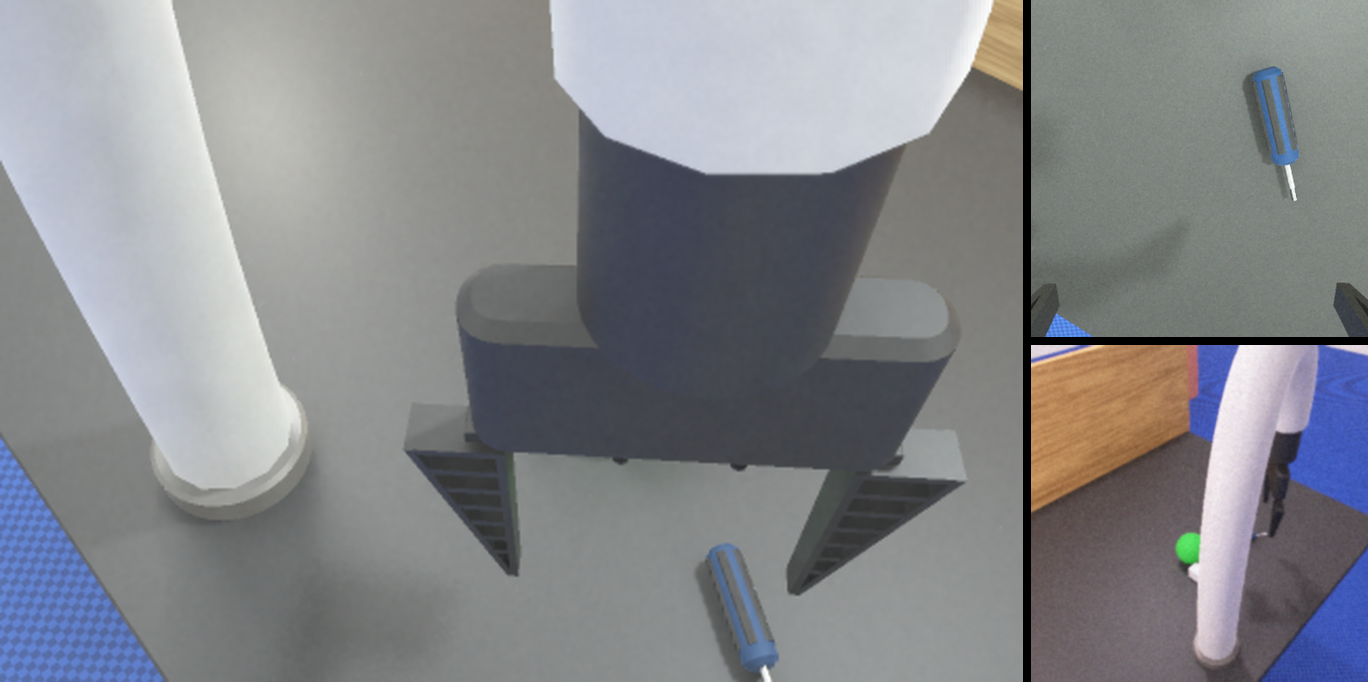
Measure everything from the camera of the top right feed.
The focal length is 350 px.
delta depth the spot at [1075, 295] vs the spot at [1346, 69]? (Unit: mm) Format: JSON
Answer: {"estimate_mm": 49}
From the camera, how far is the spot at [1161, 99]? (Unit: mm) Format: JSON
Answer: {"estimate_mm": 238}
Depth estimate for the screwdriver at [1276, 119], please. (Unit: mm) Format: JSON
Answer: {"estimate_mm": 227}
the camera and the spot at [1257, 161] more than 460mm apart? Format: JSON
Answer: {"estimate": false}
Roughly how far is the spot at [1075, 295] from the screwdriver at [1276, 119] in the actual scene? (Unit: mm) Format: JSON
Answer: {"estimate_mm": 213}
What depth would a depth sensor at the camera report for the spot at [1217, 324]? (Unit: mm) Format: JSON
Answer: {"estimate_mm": 303}
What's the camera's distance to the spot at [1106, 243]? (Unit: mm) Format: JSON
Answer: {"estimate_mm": 272}
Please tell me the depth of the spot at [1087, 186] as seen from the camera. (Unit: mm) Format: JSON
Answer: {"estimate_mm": 256}
